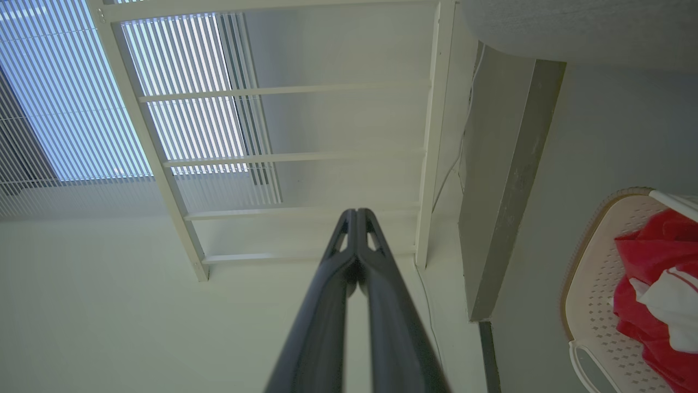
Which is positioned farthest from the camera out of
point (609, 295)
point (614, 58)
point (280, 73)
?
point (280, 73)

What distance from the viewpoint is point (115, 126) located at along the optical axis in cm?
105.5

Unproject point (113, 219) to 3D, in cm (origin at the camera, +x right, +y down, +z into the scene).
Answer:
(-108.3, 10.8, 119.0)

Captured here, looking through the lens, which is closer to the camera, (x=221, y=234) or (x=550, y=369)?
(x=550, y=369)

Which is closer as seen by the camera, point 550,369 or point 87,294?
point 550,369

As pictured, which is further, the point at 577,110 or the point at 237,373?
the point at 237,373

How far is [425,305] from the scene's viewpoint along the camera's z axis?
39.15 inches

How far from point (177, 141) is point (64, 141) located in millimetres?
668

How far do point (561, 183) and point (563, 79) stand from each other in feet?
0.767

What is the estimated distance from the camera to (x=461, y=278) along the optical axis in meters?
1.025

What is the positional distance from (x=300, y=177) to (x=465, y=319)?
0.840 m

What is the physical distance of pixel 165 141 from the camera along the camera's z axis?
0.893 meters

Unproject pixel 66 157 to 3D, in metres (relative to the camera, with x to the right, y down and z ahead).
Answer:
(-1.253, -0.170, 1.122)

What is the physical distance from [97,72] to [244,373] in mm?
1231

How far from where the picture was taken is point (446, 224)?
1.080m

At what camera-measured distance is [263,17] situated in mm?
840

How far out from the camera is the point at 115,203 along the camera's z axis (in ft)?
3.922

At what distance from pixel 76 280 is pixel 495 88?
1.760 m

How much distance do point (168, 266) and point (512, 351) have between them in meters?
1.334

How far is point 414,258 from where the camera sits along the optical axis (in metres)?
1.043

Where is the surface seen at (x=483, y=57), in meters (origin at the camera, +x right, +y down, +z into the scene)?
(0.407, -0.417, 0.792)

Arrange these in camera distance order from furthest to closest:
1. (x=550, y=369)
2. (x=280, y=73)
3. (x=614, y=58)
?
(x=280, y=73), (x=550, y=369), (x=614, y=58)

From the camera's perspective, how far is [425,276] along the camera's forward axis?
1.026 meters
